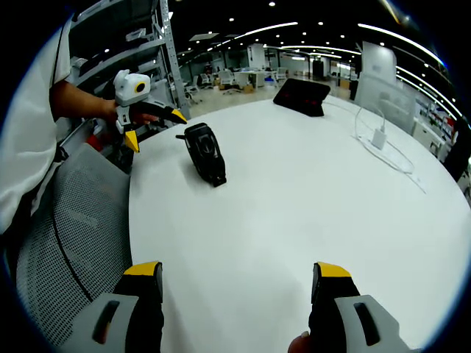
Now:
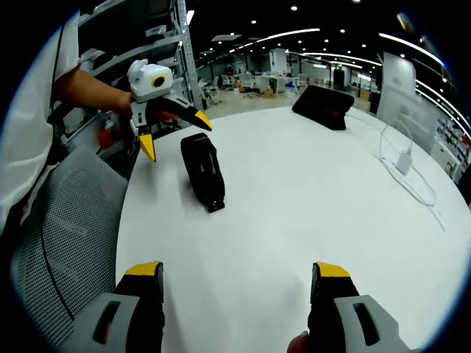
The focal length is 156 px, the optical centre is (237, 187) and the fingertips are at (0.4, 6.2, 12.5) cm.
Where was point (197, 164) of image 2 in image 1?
[201, 146]
